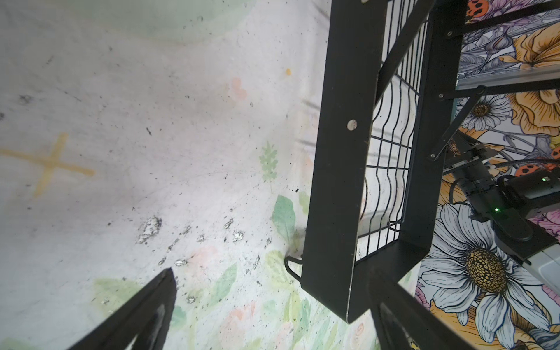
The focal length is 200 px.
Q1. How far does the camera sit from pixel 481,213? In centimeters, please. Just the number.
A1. 42.7

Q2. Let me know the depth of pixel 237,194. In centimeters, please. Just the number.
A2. 16.9

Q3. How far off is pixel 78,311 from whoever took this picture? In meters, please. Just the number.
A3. 0.113

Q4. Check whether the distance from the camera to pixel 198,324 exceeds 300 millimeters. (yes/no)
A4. No

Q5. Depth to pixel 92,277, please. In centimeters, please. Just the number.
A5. 11.5

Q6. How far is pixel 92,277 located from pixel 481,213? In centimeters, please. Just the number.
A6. 64.1

